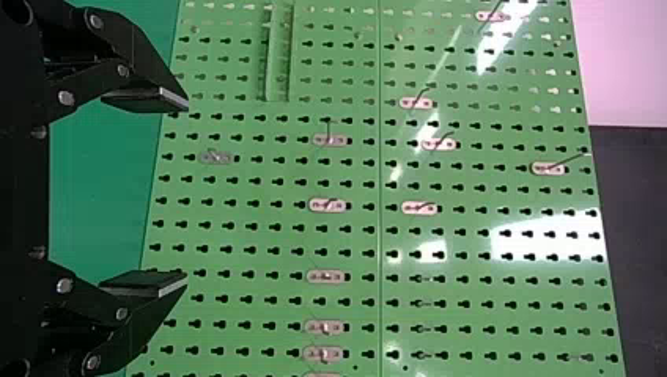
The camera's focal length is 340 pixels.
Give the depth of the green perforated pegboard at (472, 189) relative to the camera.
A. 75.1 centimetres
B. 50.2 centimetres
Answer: A. 75.1 centimetres
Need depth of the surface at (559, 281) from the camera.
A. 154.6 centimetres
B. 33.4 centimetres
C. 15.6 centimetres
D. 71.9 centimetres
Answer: D. 71.9 centimetres
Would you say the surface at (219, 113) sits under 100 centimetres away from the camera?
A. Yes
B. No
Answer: A. Yes
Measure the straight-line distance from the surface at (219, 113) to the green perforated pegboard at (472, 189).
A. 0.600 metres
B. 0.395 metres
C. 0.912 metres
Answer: A. 0.600 metres
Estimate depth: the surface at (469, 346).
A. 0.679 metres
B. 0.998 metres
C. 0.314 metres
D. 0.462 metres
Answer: A. 0.679 metres
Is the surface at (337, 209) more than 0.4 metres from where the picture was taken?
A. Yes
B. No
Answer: A. Yes
